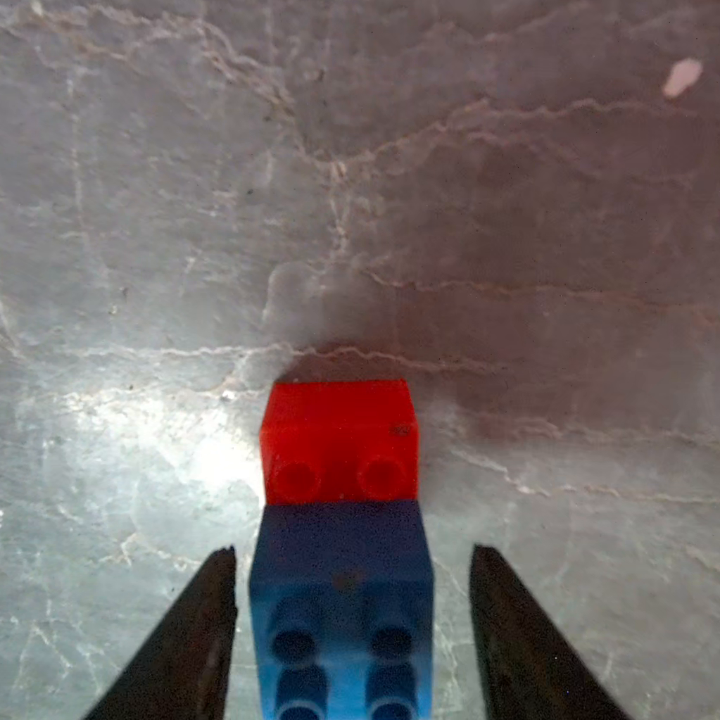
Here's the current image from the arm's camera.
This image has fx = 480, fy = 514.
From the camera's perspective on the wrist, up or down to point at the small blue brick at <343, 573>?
up
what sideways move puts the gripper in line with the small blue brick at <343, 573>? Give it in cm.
left 0.1 centimeters
